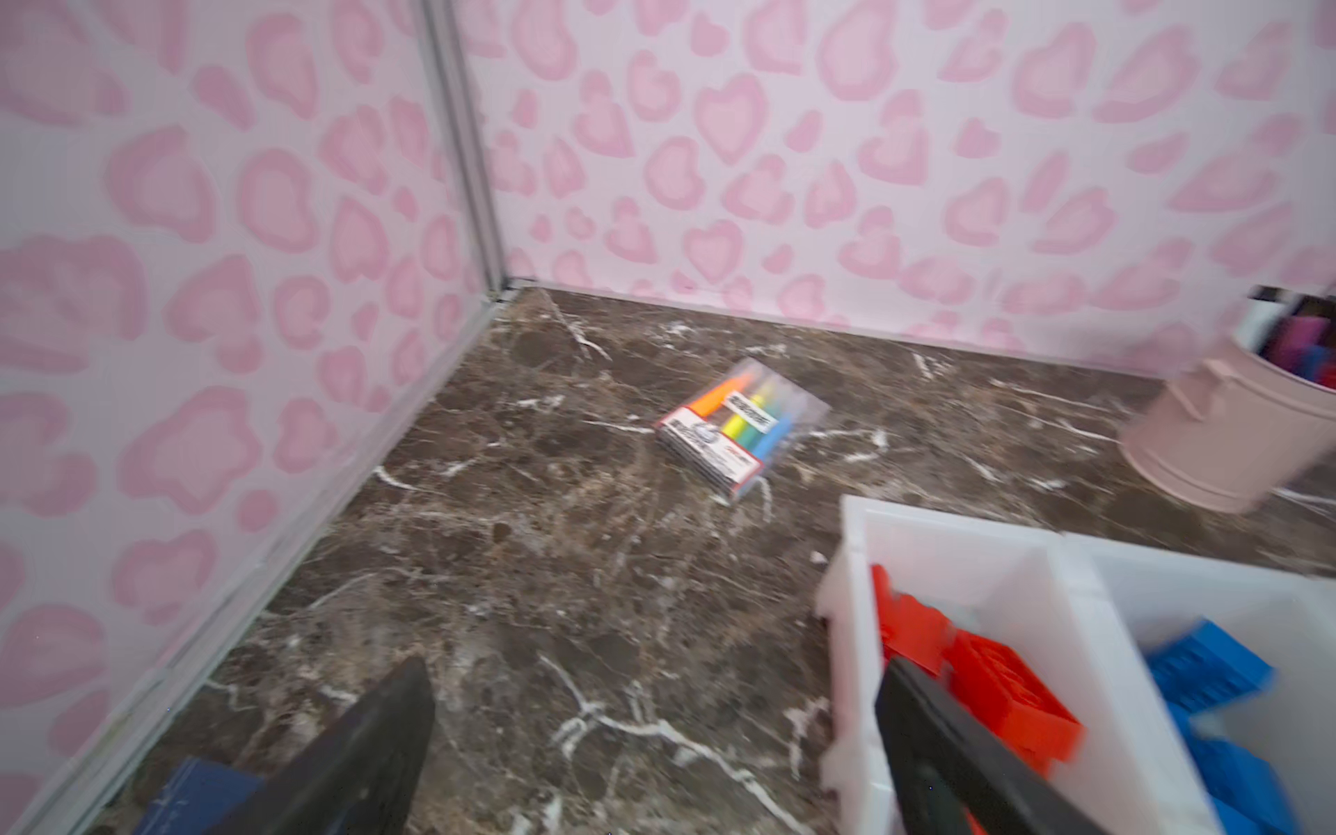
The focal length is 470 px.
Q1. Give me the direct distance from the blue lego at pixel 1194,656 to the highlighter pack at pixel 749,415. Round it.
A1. 30 cm

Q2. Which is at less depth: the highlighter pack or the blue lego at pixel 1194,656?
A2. The blue lego

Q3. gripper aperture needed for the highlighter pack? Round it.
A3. 10 cm

